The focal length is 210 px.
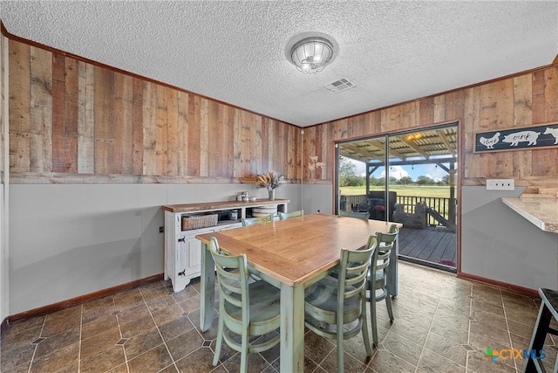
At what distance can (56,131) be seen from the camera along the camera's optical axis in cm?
212

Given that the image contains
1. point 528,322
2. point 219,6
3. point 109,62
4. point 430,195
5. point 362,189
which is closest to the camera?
point 219,6

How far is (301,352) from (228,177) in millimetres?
2791

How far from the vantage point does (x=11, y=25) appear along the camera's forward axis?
177cm

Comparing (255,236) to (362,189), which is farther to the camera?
(362,189)

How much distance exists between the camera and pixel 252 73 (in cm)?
252

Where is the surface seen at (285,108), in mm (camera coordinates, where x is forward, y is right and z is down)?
(3666, 114, -1352)

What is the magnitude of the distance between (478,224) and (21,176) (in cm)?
507

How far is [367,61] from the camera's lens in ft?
7.37

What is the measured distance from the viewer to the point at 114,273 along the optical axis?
2.44 m

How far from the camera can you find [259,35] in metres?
1.86

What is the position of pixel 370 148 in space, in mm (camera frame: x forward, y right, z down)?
(3951, 1711, -721)

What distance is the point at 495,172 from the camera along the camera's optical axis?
2.62m

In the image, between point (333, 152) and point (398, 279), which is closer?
point (398, 279)

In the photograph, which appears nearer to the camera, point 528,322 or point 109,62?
point 528,322

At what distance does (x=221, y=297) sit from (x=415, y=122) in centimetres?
354

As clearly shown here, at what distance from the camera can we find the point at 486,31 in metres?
1.78

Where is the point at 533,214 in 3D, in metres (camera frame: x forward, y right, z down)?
(1.53, 1.85, 0.20)

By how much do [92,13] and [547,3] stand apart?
3402 mm

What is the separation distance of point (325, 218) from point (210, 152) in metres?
2.00

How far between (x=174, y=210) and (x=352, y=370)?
2239 millimetres

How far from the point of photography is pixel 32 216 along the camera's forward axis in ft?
6.57

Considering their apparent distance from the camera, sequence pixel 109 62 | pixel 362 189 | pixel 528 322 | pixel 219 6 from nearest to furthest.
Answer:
pixel 219 6 < pixel 528 322 < pixel 109 62 < pixel 362 189
